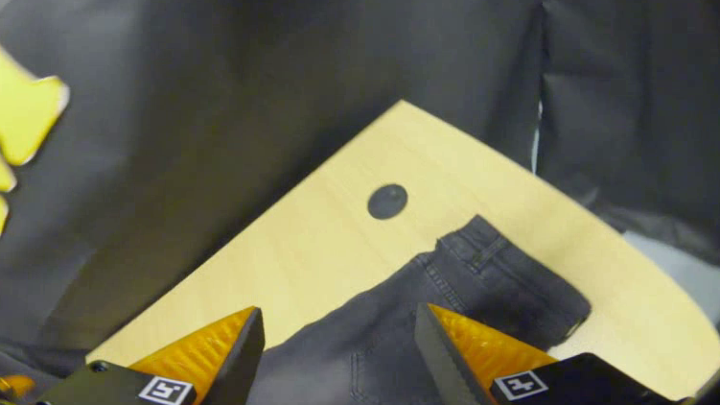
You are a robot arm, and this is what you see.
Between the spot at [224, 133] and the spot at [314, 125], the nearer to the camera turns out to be the spot at [224, 133].
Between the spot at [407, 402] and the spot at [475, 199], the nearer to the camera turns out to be the spot at [407, 402].
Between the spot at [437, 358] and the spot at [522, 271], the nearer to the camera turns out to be the spot at [437, 358].
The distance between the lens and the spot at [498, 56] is 46.1 centimetres.
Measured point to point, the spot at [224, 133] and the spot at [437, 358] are 38.3 centimetres apart.
